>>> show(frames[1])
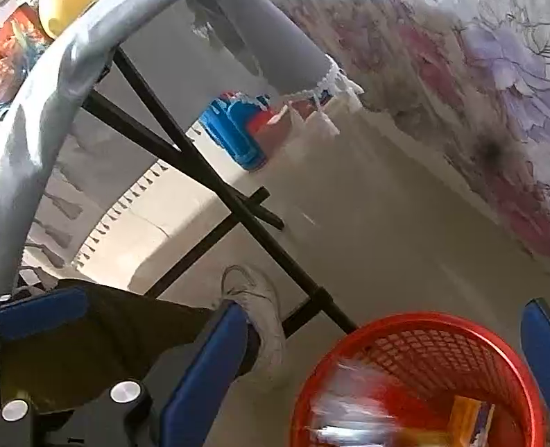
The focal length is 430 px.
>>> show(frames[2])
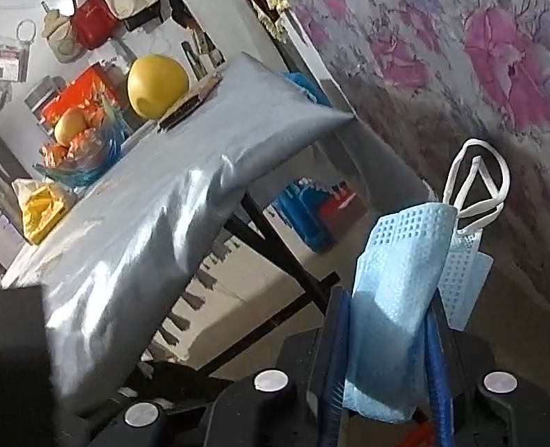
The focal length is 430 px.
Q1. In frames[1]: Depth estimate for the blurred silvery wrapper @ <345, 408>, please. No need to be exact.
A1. Approx. 367 millimetres.

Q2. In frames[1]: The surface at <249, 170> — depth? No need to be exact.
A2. Approx. 1322 millimetres.

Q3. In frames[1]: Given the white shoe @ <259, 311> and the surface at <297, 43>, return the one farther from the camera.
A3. The white shoe @ <259, 311>.

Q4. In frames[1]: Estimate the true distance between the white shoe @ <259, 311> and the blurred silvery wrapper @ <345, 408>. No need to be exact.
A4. Approx. 386 millimetres.

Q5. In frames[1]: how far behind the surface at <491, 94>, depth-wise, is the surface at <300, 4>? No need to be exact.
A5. Approx. 356 millimetres.

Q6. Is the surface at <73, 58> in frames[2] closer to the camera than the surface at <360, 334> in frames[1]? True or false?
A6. False.

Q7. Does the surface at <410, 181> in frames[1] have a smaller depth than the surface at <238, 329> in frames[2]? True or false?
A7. True.

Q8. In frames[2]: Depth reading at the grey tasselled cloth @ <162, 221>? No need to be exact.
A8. Approx. 300 millimetres.

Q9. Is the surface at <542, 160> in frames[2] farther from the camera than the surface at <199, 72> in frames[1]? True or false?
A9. False.

